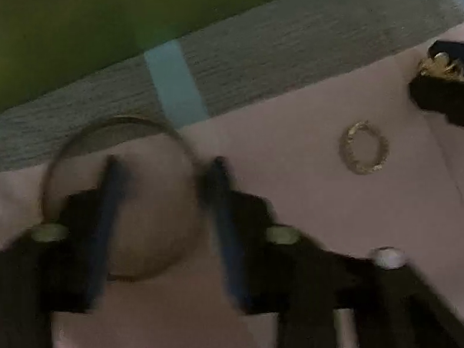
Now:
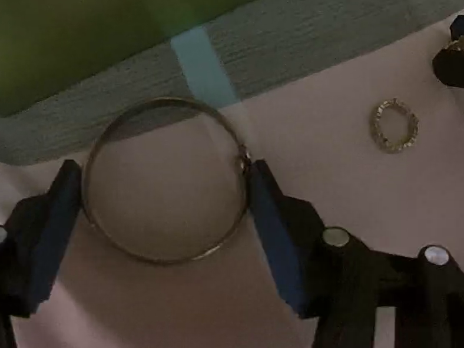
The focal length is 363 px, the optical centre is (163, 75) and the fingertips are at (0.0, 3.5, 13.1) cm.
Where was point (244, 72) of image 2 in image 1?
[216, 89]
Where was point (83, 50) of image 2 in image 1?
[57, 60]
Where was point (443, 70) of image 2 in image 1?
[418, 94]
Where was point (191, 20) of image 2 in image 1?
[167, 33]
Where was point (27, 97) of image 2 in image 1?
out of view
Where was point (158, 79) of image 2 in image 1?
[130, 91]
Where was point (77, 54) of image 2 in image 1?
[50, 63]
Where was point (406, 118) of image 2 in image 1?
[377, 140]
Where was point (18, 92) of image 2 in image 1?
out of view
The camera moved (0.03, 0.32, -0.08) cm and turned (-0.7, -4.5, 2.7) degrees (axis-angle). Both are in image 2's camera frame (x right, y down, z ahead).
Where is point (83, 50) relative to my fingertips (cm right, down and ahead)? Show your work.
Match in image 1: (57, 60)
Lens distortion: small
With the camera's turn undone = (57, 60) rotated by (0.7, 4.5, -2.7) degrees = (87, 60)
Parallax in y = 60 - 50 = 10 px
Pixels from centre = 60 - 75 = -15 px
Depth = (focal length * move down - pixels from centre * move ahead) / parallax = (363 * 0.32 - (-15) * (-0.08)) / 10 = (116.16 - 1.2) / 10 = 114.96 / 10 = 11.5 cm
Right of the camera = (x - centre x) * depth / focal length = (83 - 163) * 11.5 / 363 = -2.5 cm
Down from the camera = (y - centre y) * depth / focal length = (50 - 75) * 11.5 / 363 = -0.8 cm
Offset = (right, down, depth) - fingertips = (-2.5, -0.8, 11.5) - (0.0, 3.5, 13.1) = (-2.5, -4.3, -1.6) cm
Between the fingers? no
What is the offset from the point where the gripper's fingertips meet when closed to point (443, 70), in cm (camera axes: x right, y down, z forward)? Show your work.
Match in image 1: (418, 94)
Lens distortion: too large to triangulate
Depth ≈ 12.3 cm
Right of the camera ≈ 12.2 cm
Down from the camera ≈ -0.2 cm
Offset = (right, down, depth) - fingertips = (12.2, -0.2, 12.3) - (0.0, 3.5, 13.1) = (12.2, -3.7, -0.8) cm
Between the fingers? no
